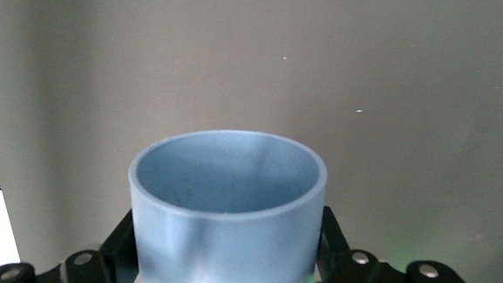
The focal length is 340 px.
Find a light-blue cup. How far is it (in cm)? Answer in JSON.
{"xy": [227, 203], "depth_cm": 17.9}
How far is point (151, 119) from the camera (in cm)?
57.8
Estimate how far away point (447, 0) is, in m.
0.482
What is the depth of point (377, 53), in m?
0.521
